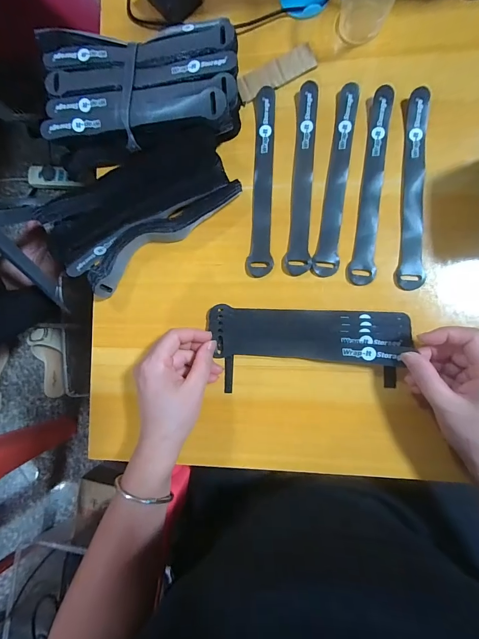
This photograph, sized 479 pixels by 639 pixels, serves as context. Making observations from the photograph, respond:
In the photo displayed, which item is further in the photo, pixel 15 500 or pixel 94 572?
pixel 15 500

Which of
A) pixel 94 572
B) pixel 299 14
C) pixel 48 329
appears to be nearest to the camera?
pixel 94 572

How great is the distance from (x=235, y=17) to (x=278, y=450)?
0.505 metres

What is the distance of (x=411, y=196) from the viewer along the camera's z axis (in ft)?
1.094

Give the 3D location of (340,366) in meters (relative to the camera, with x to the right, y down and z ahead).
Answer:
(0.104, 0.048, 0.329)

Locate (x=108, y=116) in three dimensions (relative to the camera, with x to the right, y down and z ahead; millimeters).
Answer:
(-141, -218, 346)

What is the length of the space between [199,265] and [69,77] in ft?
0.832

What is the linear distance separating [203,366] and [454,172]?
1.070 ft

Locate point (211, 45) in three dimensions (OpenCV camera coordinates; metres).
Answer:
(-0.029, -0.284, 0.333)

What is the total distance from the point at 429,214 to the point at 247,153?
0.671ft

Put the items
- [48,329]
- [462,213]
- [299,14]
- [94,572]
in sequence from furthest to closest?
[48,329]
[299,14]
[462,213]
[94,572]

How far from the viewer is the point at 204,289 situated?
0.347 metres

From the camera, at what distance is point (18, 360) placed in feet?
3.060

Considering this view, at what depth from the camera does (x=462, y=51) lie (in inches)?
13.95

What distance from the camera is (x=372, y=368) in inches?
12.75

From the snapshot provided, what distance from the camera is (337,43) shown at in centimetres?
36.6

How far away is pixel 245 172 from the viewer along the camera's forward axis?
357mm

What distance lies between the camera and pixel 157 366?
290 mm

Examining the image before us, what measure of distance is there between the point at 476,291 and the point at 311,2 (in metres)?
0.371

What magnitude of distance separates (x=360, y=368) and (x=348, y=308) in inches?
2.44

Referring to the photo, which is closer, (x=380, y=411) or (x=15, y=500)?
(x=380, y=411)

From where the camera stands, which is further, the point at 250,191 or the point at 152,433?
the point at 250,191

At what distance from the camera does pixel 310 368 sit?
0.334 meters
